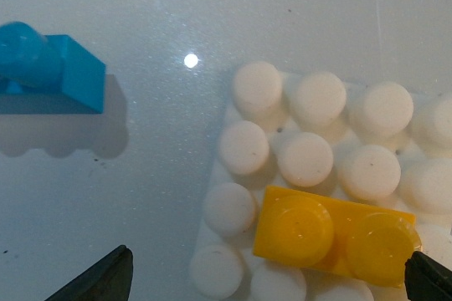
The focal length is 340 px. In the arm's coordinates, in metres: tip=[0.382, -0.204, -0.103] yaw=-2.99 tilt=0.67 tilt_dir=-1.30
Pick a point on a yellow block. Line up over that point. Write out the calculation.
Yellow block: pixel (344, 238)
Where the gripper would land: (265, 254)
Offset right in the picture ≈ 0.031 m
Offset up in the picture ≈ 0.006 m
Picture right, in the arm's axes = (cos(yaw), sin(yaw)) = (cos(-2.99), sin(-2.99)) = (-0.989, -0.151)
Picture up, in the arm's axes = (-sin(yaw), cos(yaw)) = (0.151, -0.989)
Move = offset right × picture right + offset up × picture up = 0.031 × (-0.989, -0.151) + 0.006 × (0.151, -0.989) = (-0.030, -0.011) m
New position = tip + move = (0.382, -0.204) + (-0.030, -0.011) = (0.352, -0.215) m
Distance to move = √((-0.030)² + (-0.011)²) = 0.032 m
Already lined up (within 0.02 m)? 0.032 ≥ 0.02, so no
